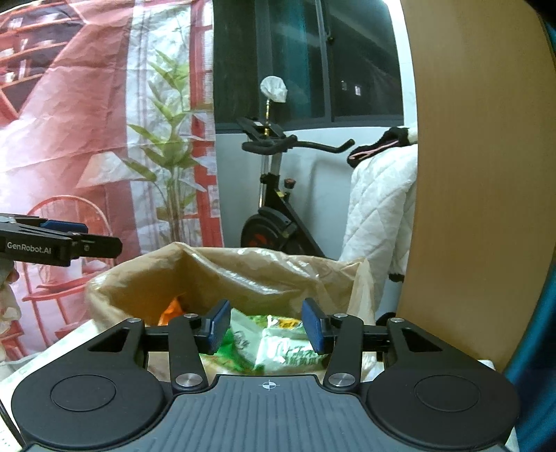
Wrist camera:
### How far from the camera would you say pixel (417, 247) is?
47.4 cm.

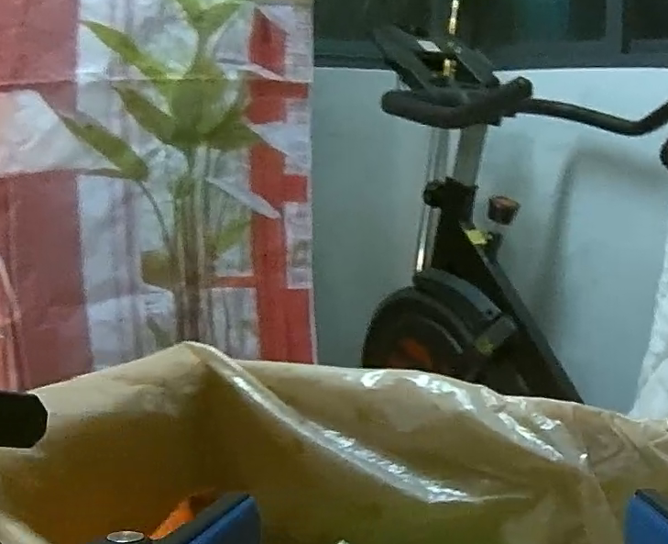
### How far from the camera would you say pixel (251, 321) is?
115.5 cm.

